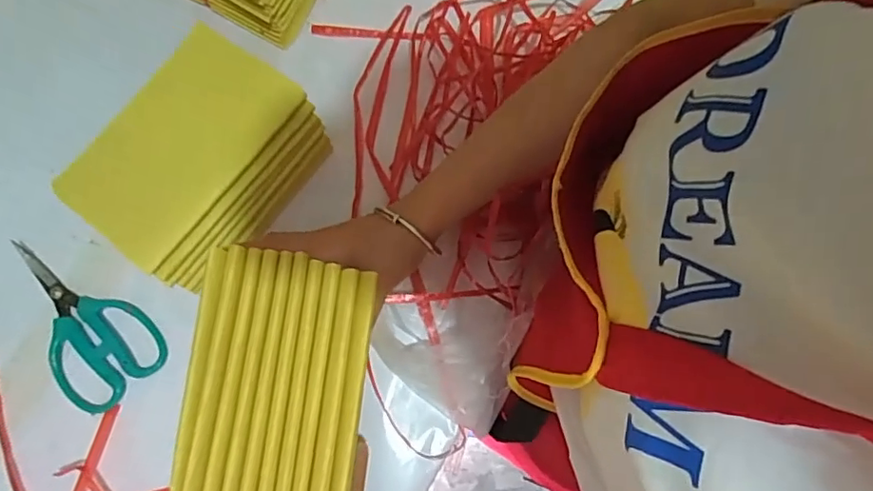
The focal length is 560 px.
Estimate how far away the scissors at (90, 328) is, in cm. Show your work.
Edge pixels: (13, 241), (128, 381)
True size across the view ≈ 14.5 cm
Size in the image = √((128 - 13)² + (381 - 241)²) = 181 px
Distance from the camera = focal length × true size / size in the image = 560 × 14.5 / 181 = 44.9 cm
